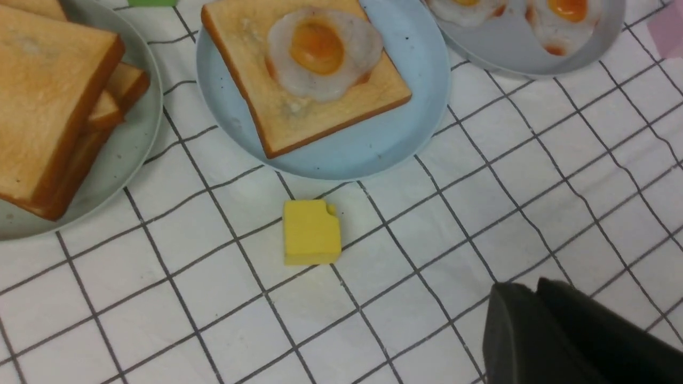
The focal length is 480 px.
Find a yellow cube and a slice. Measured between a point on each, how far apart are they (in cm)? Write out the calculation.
Yellow cube: at (309, 219), depth ≈ 30.3 cm
Slice: at (60, 55), depth ≈ 29.4 cm
Gap across the image ≈ 18.1 cm
Depth gap = 30.3 − 29.4 = 0.9 cm
Straight-line distance = √(gap across the image² + depth gap²) = √(18.1² + 0.9²) = 18.1 cm
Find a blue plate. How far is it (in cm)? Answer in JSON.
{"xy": [371, 145], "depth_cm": 36.0}
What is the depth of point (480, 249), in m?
0.350
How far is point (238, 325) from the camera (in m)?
0.310
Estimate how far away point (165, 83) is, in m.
0.349
